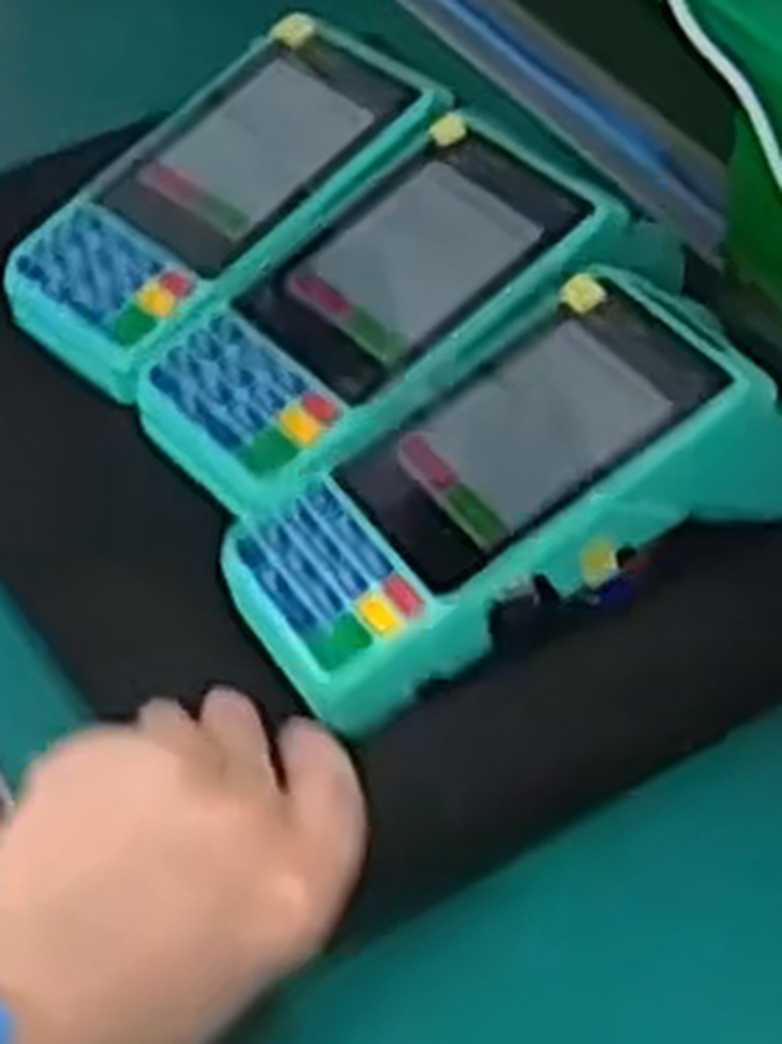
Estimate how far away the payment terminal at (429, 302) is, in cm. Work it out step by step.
Endpoints: (147, 438), (612, 196)
Real size ≈ 16.2 cm
Size in the image = √((612 - 147)² + (438 - 196)²) = 524 px
Focal length ≈ 1880 px
Distance from the camera = focal length × real size / size in the image = 1880 × 16.2 / 524 = 58.1 cm
